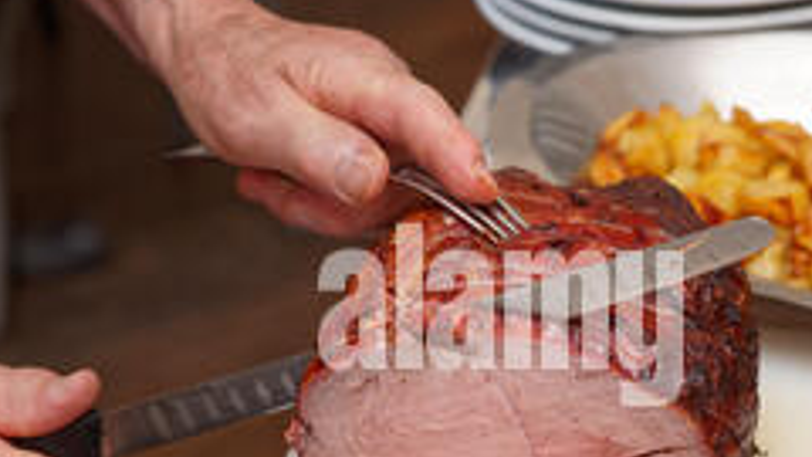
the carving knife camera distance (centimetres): 110.1
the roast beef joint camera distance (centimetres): 107.7
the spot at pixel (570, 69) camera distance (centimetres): 134.5
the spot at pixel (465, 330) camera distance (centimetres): 107.0
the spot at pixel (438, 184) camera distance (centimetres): 113.4
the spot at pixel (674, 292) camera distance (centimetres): 108.1
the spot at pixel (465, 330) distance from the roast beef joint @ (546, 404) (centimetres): 4.5
